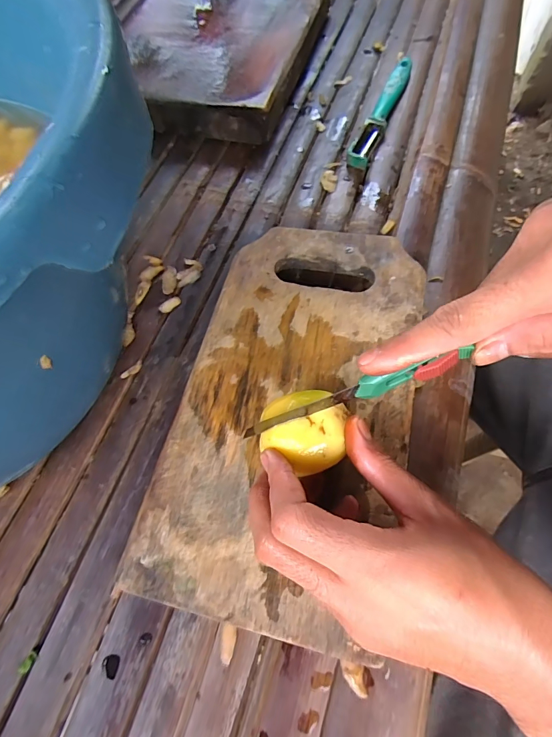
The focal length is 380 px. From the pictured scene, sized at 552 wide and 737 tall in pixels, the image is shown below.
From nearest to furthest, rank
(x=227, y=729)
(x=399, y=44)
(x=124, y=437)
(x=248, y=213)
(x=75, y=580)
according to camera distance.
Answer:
(x=227, y=729), (x=75, y=580), (x=124, y=437), (x=248, y=213), (x=399, y=44)

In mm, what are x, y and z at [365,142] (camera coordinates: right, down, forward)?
(90, -229, 384)

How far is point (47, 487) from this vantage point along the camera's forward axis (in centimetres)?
26.1

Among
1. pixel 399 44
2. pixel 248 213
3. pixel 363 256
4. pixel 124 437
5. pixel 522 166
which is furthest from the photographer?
pixel 522 166

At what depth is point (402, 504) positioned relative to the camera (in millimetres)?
181

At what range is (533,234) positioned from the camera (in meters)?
0.152

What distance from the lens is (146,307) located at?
1.053 feet

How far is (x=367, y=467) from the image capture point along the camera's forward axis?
195 mm

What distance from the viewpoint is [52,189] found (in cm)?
11.9

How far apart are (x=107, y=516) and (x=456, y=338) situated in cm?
23.4

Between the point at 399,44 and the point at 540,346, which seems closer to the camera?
the point at 540,346

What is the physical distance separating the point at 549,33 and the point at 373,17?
111.4 centimetres

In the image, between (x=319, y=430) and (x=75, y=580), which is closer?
(x=319, y=430)

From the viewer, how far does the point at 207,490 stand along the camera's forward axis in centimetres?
23.6

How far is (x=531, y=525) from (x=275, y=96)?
45.2 cm

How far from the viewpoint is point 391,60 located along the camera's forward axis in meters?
0.453

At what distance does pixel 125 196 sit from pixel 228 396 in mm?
143

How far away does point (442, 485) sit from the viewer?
0.814 ft

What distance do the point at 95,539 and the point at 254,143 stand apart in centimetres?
38.8

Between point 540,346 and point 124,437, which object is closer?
point 540,346

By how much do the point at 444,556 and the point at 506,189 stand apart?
1.416m

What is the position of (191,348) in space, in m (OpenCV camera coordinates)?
(-0.066, -0.016, 0.298)

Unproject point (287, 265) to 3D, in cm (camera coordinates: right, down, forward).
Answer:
(1.0, -8.6, 31.8)
